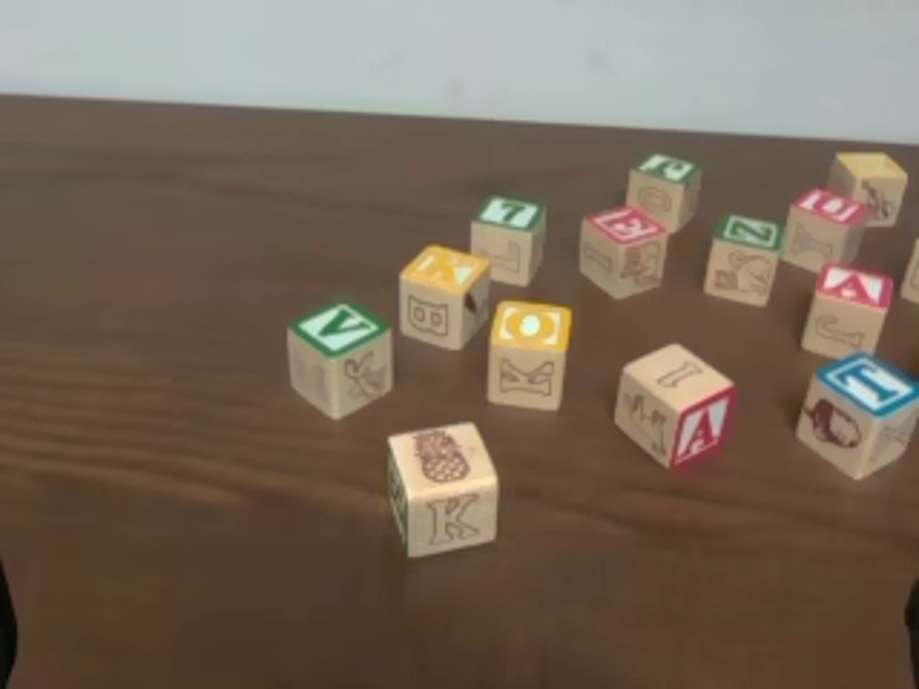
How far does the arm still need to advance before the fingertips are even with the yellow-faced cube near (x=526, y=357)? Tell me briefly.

Close to 238 millimeters.

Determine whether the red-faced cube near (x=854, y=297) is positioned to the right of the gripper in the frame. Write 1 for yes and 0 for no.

1

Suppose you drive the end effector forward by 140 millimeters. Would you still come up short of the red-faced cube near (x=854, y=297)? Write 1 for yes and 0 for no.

1

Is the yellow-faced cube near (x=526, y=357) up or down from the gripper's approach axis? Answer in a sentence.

Move the gripper down.

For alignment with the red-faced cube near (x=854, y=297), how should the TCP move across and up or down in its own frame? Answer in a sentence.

Shift 167 millimeters to the right and 109 millimeters down.

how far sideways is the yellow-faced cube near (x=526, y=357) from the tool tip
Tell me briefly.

Close to 28 millimeters to the right.

